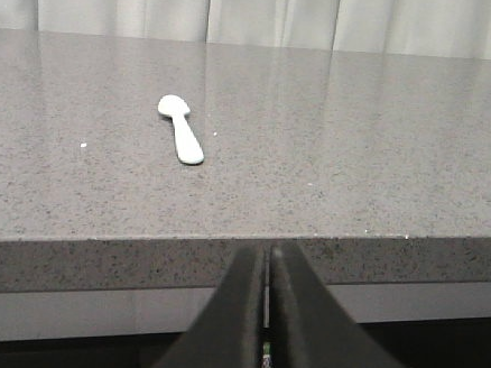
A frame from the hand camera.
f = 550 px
- how far forward must the claw go to be level with the spoon @ <190, 153>
(Unit: m)
- Roughly 0.34 m
